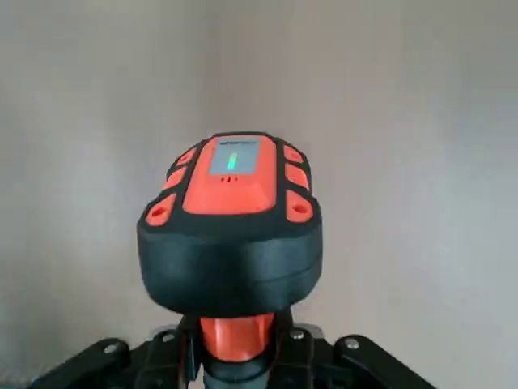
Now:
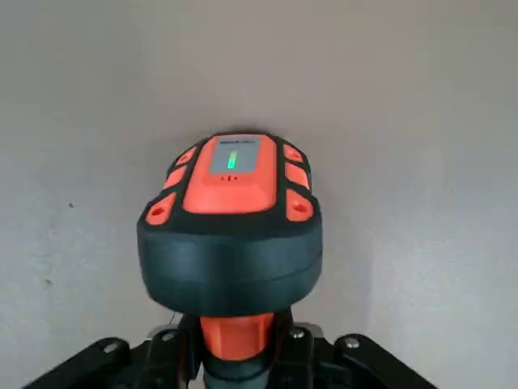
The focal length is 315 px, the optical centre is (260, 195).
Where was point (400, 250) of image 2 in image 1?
[391, 185]
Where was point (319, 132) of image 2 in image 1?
[346, 128]
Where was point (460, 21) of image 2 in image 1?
[418, 66]
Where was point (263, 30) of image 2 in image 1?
[316, 78]
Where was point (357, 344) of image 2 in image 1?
on the gripper
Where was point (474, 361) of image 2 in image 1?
[434, 242]
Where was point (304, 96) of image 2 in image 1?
[338, 110]
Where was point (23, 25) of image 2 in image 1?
[196, 85]
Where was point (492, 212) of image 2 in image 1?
[440, 163]
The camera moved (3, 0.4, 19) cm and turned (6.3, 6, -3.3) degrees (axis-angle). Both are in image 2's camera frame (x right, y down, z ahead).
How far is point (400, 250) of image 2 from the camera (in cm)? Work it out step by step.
Same point in image 1: (391, 185)
Lens distortion: small
With the camera's turn undone = (391, 185) rotated by (-6.3, -6, 3.3) degrees = (354, 226)
Disparity in x = 354 - 400 = -46 px
Pixels from centre = 354 - 260 = 94 px
Depth = (focal length * move right - pixels from centre * move ahead) / disparity = (315 * 3 - 94 * 19) / (-46) = (945 - 1786) / (-46) = -841 / (-46) = 18.3 cm
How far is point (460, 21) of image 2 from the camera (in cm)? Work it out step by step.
Same point in image 1: (418, 66)
Lens distortion: small
With the camera's turn undone = (418, 66) rotated by (-6.3, -6, 3.3) degrees = (380, 117)
Disparity in y = 117 - 21 = 96 px
Pixels from centre = 117 - 195 = -78 px
Depth = (focal length * move down - pixels from centre * move ahead) / disparity = (315 * 0.4 - (-78) * 19) / 96 = (126 - (-1482)) / 96 = 1608 / 96 = 16.8 cm
